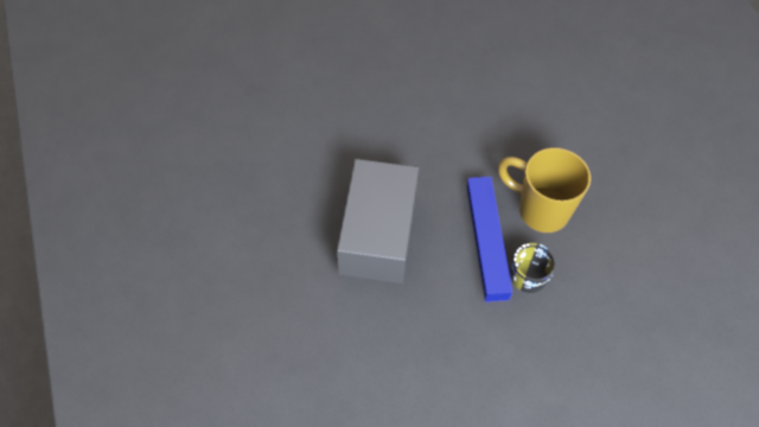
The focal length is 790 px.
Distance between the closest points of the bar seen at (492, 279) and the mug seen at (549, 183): 1.1cm
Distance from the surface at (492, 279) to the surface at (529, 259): 5.9cm
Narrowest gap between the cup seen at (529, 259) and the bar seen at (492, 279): 0.5cm
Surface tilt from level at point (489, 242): 0 deg
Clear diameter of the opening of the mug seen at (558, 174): 6.9cm
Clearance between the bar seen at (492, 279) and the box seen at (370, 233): 6.3cm
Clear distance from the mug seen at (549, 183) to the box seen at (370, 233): 9.6cm
